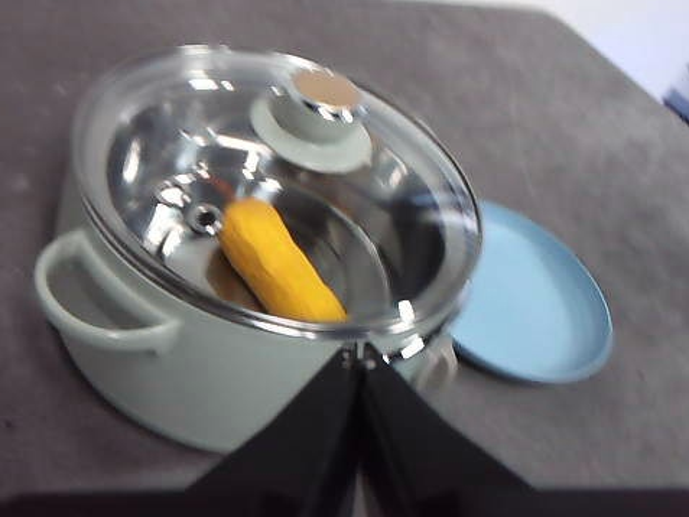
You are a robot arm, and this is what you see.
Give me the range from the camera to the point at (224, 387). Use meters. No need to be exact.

0.33 m

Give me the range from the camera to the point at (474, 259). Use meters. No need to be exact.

0.38 m

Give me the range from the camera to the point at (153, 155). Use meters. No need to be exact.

0.39 m

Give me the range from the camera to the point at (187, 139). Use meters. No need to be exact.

0.41 m

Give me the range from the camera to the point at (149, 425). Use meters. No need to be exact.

0.37 m

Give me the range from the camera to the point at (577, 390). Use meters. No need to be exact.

0.53 m

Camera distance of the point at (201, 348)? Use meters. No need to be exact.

0.31 m

